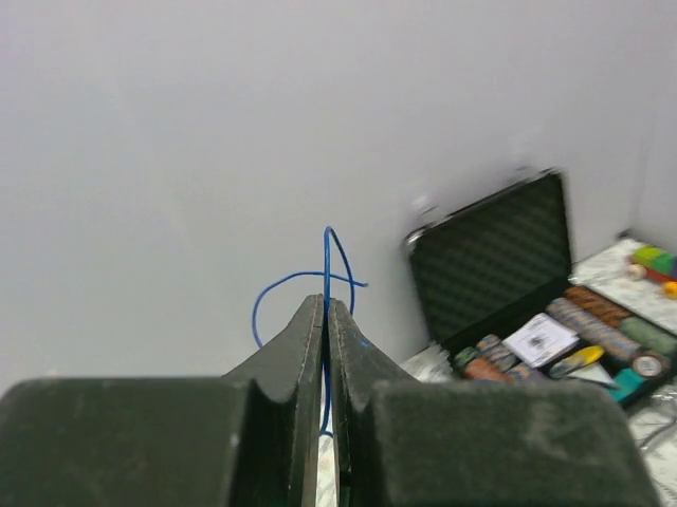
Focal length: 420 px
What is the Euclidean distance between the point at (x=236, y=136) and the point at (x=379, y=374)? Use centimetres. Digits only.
42.9

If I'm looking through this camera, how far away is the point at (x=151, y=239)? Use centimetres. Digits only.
46.9

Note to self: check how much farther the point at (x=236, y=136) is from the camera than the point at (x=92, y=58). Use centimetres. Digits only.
8.5

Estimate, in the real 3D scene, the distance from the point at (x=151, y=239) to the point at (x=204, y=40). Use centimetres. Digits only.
21.9

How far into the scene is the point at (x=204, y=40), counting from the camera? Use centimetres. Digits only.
40.9

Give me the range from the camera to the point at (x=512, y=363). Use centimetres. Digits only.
61.6

